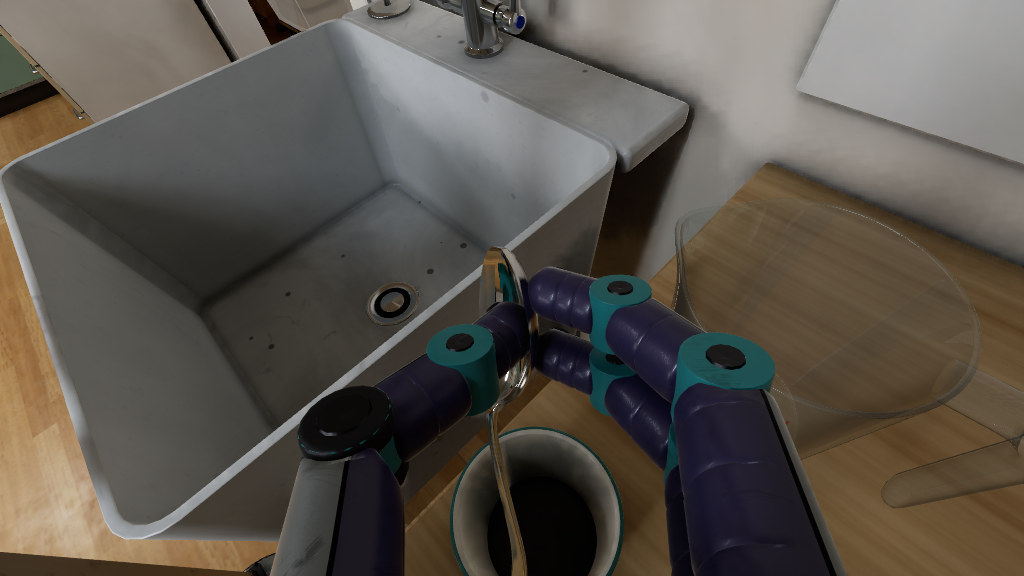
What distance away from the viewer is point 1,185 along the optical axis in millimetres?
489

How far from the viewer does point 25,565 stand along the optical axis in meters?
0.432

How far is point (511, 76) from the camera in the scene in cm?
53.0

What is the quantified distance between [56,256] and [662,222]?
73.7 cm

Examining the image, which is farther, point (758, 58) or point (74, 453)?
point (74, 453)

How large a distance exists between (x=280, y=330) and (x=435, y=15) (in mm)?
558

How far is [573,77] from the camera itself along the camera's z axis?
0.516 metres

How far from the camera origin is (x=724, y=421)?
0.198ft

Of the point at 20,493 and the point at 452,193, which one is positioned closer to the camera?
the point at 452,193

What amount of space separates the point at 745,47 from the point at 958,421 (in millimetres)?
350

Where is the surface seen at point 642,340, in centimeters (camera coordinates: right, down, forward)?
(2.5, 1.0, 8.3)

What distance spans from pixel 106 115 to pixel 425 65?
1.912 metres

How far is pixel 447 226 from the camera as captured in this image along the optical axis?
824 millimetres

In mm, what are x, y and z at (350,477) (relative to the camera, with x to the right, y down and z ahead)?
(-25, 30, 68)

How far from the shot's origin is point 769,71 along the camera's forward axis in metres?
0.408

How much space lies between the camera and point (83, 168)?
562 mm

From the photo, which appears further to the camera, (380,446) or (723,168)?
(723,168)

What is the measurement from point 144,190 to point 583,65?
2.091ft

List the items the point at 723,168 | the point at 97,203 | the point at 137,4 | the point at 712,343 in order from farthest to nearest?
the point at 137,4
the point at 97,203
the point at 723,168
the point at 712,343

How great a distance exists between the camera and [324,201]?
0.824 m

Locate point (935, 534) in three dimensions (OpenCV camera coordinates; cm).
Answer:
(25.4, 14.8, 25.8)

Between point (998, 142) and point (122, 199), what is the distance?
0.947 m

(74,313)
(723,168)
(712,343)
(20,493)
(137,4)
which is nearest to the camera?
(712,343)
